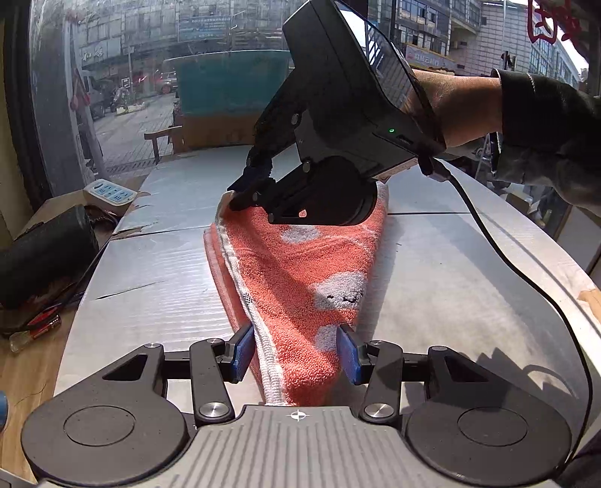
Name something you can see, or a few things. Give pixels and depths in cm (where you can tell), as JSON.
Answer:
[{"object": "worktop", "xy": [451, 270], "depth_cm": 26.1}, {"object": "table", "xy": [470, 285], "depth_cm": 24.4}, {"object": "window", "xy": [124, 94]}]

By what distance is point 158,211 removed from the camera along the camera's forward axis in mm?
329

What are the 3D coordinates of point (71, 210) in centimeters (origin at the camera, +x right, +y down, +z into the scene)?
(-29.7, -6.9, 27.8)

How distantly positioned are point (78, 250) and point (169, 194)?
15.7cm

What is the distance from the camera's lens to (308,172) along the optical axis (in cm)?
17.4

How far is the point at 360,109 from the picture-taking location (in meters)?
0.094

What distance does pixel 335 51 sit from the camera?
8.9 centimetres

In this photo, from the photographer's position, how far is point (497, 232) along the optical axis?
13.02 inches

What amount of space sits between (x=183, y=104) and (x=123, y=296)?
558 mm

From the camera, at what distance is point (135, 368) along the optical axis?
80 millimetres

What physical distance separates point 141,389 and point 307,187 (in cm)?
15.0

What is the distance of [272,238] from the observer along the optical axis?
256 mm

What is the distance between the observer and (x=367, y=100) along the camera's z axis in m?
0.090

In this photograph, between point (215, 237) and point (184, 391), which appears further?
point (215, 237)

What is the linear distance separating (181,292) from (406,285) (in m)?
0.197

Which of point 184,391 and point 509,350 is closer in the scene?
point 184,391

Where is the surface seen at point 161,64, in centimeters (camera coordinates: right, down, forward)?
(-30.0, -43.6, 45.2)

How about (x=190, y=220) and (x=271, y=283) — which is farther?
(x=190, y=220)
